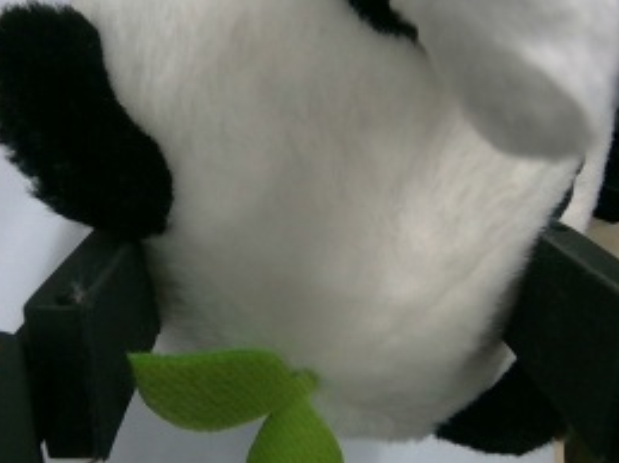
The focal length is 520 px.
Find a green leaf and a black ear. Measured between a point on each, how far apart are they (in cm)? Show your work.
Green leaf: pixel (295, 459), depth ≈ 8.6 cm
Black ear: pixel (82, 153), depth ≈ 8.4 cm
Offset in the image plane ≈ 6.1 cm
Depth offset = 8.6 - 8.4 = 0.2 cm
Total distance = √(offset in the image plane² + depth offset²) = √(6.1² + 0.2²) = 6.1 cm
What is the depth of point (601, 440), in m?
0.071
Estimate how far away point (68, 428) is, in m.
0.070
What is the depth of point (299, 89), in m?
0.091
